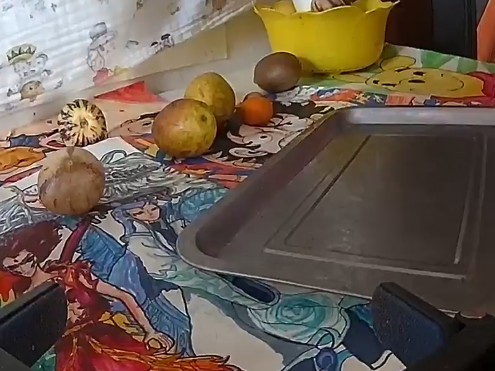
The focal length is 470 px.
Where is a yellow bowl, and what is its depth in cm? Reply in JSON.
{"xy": [324, 33], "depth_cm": 59.6}
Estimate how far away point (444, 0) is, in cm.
83.6
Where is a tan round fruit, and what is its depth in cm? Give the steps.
Position in the image: (70, 186)
Opposite edges: (71, 147), (71, 215)
Apparent size = 215 − 147 = 68 px
Physical size ≈ 4.7 cm
Distance from the camera = focal length × physical size ÷ apparent size = 470 × 4.7 ÷ 68 = 32.5 cm
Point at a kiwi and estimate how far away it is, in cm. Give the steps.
Position in the image: (277, 71)
Opposite edges: (254, 80), (301, 64)
Apparent size = √((301 − 254)² + (80 − 64)²) = 50 px
Physical size ≈ 6.4 cm
Distance from the camera = focal length × physical size ÷ apparent size = 470 × 6.4 ÷ 50 = 60.2 cm
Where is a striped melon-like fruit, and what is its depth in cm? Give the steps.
Position in the image: (82, 123)
Opposite edges: (59, 128), (105, 117)
Apparent size = √((105 − 59)² + (128 − 117)²) = 47 px
Physical size ≈ 4.7 cm
Distance from the camera = focal length × physical size ÷ apparent size = 470 × 4.7 ÷ 47 = 47.0 cm
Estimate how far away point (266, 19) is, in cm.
64.7
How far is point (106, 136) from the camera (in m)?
0.472
